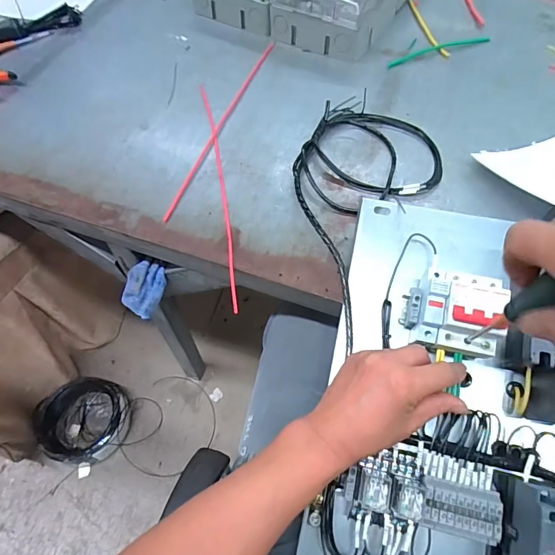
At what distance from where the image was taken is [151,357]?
104.3cm

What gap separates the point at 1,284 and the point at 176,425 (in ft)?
1.630

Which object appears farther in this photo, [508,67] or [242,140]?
[508,67]

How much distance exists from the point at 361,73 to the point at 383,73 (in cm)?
3.8

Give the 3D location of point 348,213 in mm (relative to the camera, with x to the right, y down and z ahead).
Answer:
(94, -85, 544)

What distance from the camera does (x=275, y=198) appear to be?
22.02 inches

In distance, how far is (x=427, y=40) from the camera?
2.510 feet

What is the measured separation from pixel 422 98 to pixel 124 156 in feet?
1.577

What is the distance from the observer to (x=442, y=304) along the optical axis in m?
0.400

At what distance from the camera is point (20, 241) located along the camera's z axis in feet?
2.531

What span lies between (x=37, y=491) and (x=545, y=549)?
99.0 cm

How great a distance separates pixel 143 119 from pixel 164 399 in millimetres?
668

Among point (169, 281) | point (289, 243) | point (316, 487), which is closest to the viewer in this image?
point (316, 487)

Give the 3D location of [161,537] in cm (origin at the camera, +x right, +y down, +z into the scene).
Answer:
(-8.6, 19.2, 30.3)

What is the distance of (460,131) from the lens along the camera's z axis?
0.621 meters

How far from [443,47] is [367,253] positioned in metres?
0.508

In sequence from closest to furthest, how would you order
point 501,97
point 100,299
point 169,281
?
point 169,281 < point 501,97 < point 100,299

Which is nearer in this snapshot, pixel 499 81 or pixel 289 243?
pixel 289 243

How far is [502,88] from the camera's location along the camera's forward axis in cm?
67.6

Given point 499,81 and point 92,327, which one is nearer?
point 499,81

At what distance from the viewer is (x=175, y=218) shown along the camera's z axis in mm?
539

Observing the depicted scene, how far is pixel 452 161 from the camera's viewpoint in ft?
1.940

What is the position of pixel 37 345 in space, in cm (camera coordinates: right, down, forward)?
(-52.0, 14.7, 88.9)
